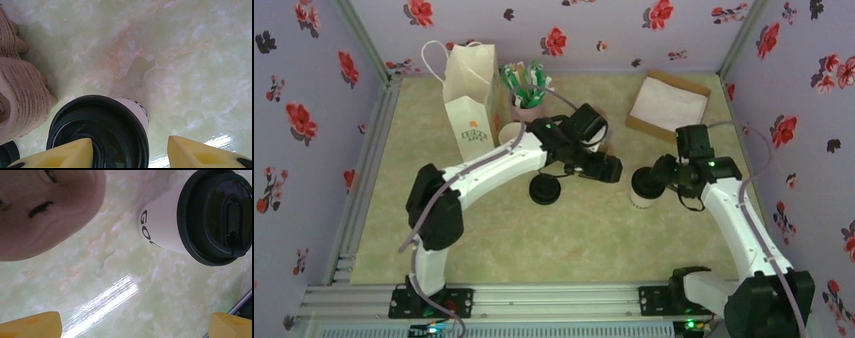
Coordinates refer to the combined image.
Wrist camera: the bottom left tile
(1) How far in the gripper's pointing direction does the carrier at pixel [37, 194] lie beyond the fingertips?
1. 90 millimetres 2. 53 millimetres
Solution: 1
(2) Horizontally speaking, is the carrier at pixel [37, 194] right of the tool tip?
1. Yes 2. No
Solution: 2
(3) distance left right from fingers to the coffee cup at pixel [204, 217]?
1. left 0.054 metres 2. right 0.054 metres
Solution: 2
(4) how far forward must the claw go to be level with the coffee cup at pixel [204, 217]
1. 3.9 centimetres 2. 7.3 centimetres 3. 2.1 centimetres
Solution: 2
